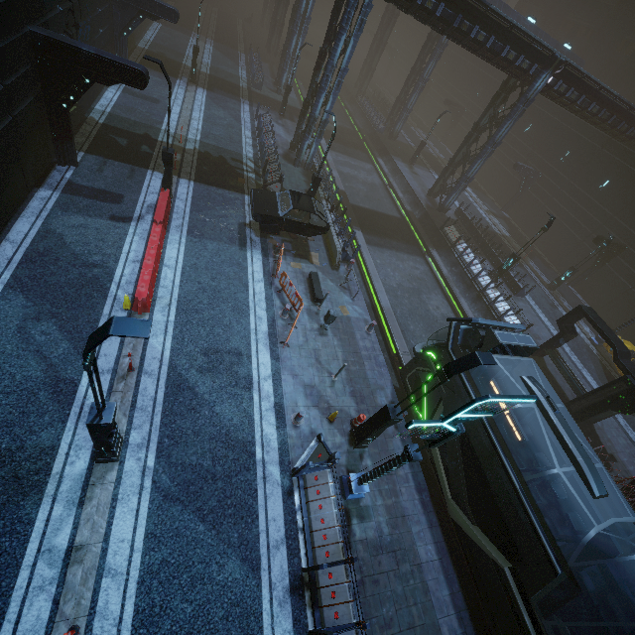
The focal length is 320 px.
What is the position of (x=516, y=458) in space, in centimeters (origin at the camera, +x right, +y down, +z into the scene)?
(595, 423, 949)

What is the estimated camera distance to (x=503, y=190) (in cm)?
3797

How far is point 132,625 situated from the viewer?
6699mm

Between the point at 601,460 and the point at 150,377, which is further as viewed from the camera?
the point at 601,460

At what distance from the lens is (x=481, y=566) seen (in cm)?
933

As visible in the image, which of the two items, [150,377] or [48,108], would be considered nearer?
[150,377]

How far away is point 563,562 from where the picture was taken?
7477 mm

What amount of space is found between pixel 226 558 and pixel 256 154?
900 inches

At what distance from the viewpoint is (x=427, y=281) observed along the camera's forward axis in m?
22.5

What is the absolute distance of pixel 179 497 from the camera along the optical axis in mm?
8383

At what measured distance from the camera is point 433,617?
29.0 feet

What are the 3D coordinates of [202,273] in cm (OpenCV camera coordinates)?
(-491, -189, 1359)

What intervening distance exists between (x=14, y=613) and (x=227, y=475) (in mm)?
4618

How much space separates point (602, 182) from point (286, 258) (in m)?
31.5

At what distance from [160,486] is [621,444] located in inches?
889

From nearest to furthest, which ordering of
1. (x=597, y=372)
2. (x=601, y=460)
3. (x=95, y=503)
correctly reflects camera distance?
(x=95, y=503)
(x=601, y=460)
(x=597, y=372)

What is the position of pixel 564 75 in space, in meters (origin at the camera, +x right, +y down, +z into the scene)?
(16.67, -16.34, 21.47)

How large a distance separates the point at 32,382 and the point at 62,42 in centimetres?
1194

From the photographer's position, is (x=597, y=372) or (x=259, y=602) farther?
(x=597, y=372)

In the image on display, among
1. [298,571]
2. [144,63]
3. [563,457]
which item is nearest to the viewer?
[298,571]

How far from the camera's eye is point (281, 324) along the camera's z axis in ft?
44.1

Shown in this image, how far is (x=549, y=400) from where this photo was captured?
30.5 ft

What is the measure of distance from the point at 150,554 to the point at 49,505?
2.59 meters
